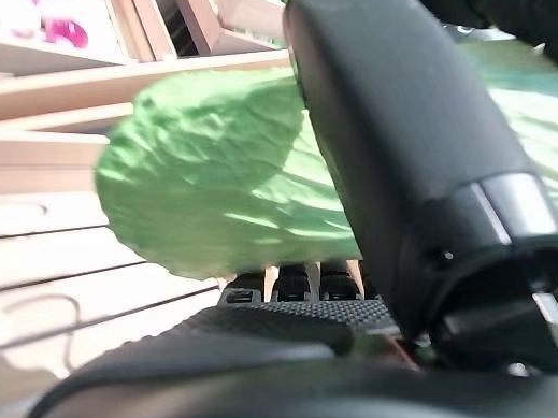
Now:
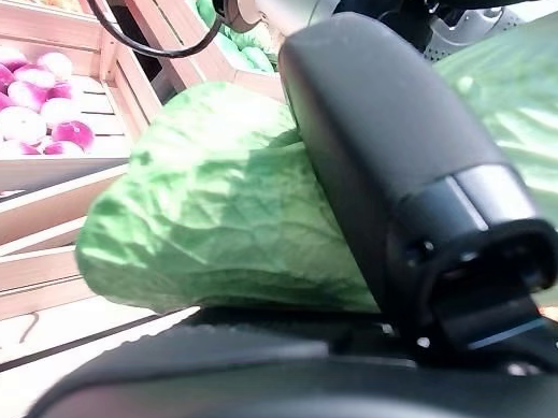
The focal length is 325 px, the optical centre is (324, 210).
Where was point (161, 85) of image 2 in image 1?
out of view
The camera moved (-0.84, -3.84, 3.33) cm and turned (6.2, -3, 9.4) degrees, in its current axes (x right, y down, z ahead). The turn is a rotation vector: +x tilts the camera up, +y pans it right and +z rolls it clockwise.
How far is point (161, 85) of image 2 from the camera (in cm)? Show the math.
In image 1: out of view, so can't triangulate
Depth by eye ≈ 67.9 cm
